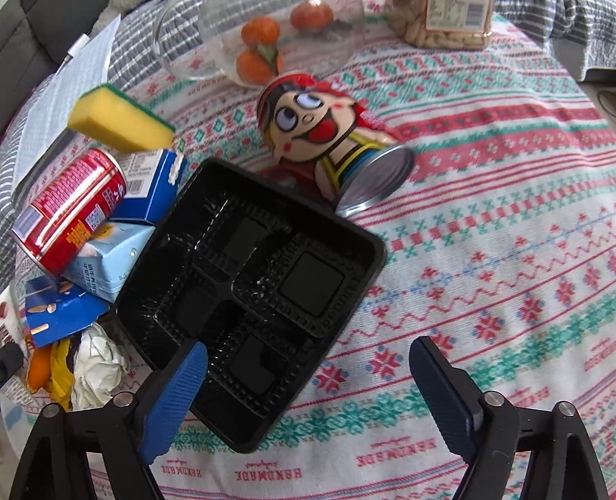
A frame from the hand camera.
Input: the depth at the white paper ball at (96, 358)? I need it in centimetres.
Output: 14.7 centimetres, roughly.
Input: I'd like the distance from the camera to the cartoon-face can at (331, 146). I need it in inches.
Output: Estimated at 4.6 inches.
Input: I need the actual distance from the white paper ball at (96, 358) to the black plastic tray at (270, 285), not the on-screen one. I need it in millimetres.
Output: Estimated: 134 millimetres.
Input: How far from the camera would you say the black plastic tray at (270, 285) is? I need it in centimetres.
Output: I'd estimate 14.9 centimetres.
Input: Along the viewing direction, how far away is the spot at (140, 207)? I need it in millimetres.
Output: It's roughly 174 millimetres from the lens.
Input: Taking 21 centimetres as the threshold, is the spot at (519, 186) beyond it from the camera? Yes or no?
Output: no
